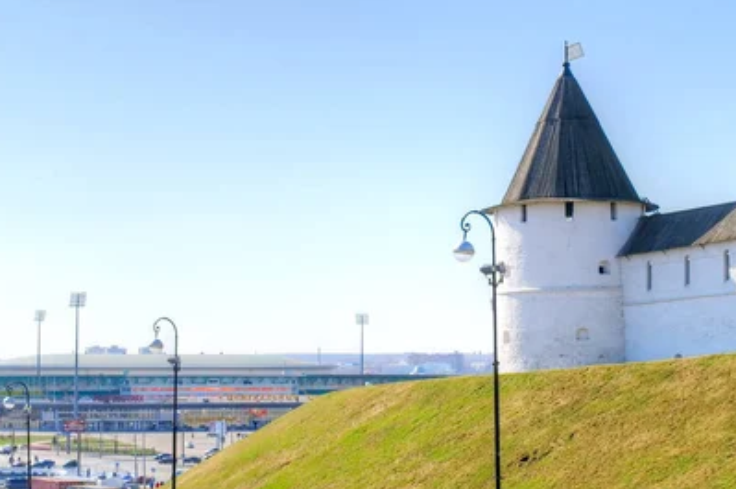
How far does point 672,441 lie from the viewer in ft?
131

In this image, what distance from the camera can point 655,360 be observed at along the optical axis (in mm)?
49237

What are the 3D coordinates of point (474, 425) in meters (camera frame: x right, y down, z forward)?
(3.87, 6.53, 48.25)

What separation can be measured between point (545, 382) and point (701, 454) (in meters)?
12.7

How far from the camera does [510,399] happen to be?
164 feet

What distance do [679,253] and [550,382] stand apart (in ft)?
26.8

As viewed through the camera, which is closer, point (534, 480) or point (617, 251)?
point (534, 480)

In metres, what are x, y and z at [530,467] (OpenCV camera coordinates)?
(5.13, 7.05, 42.12)

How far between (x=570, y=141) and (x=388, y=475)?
1809 centimetres

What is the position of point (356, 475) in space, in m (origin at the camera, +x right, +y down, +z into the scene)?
(-0.40, 8.28, 47.95)

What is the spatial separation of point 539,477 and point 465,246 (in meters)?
11.3

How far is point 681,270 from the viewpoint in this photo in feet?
175

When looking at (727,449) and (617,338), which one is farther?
(617,338)

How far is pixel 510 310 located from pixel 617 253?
5.07 metres

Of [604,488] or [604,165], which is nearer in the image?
[604,488]

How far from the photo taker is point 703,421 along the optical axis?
40.4 m

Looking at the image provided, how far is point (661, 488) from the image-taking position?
36.7 m

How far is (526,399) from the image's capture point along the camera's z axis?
49.1 m

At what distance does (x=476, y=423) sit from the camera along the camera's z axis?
4838 centimetres

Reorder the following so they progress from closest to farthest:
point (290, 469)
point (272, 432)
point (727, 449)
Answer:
point (727, 449), point (290, 469), point (272, 432)

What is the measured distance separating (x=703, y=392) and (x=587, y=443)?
4.14 m

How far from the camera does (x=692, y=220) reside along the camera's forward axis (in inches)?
2133

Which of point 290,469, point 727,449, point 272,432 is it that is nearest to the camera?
point 727,449
